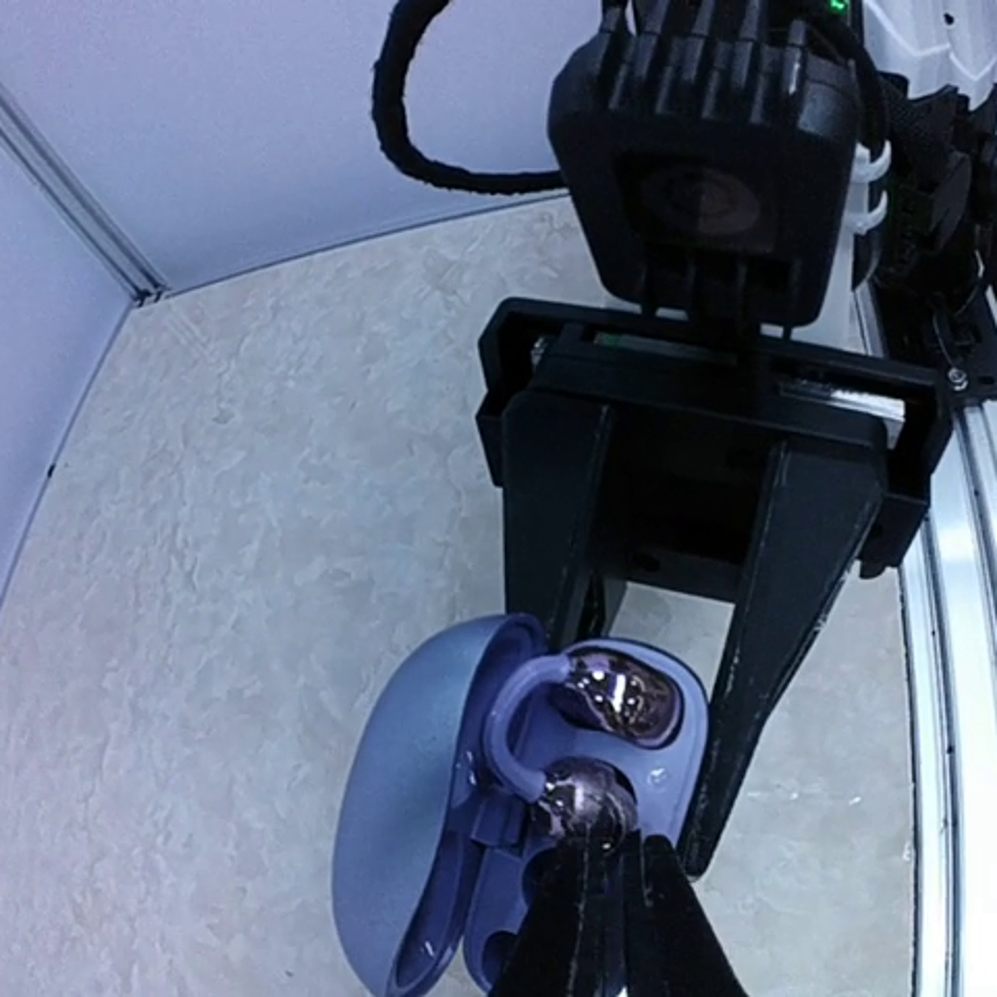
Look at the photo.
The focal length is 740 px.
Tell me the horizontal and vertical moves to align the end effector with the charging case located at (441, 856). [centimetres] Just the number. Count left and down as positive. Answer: [2.2, -0.7]
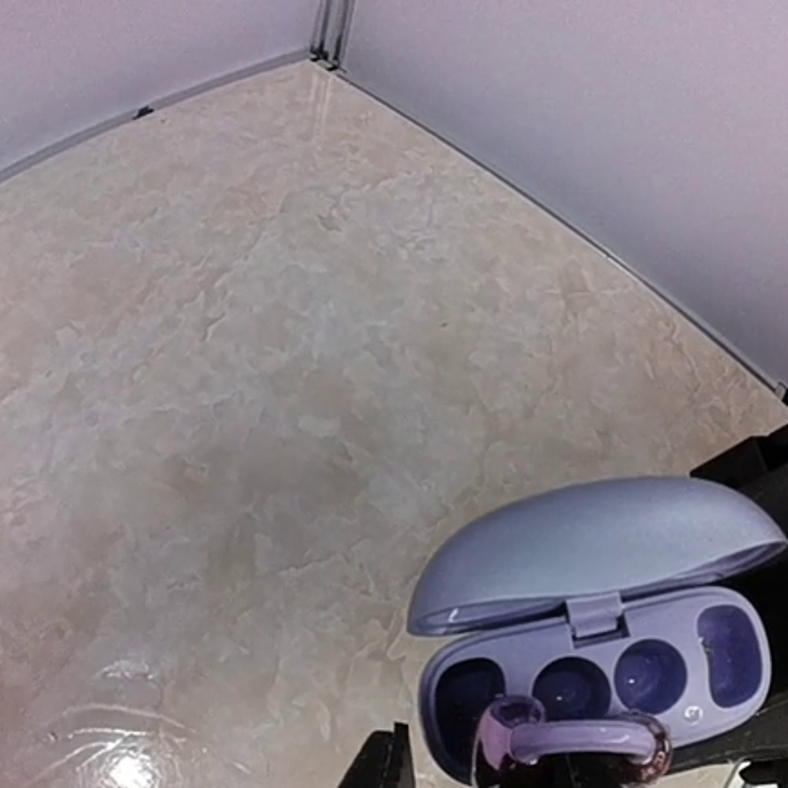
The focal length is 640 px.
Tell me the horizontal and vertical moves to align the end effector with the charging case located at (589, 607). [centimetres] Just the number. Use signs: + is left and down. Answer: [-1.7, -2.1]
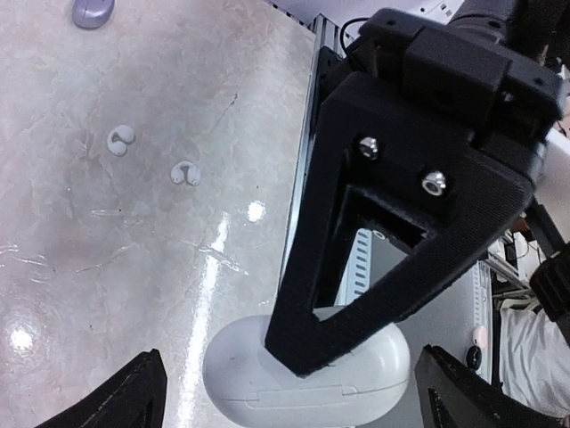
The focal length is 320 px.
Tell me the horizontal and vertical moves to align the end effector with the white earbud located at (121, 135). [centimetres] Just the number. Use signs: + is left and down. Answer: [14.7, -4.0]
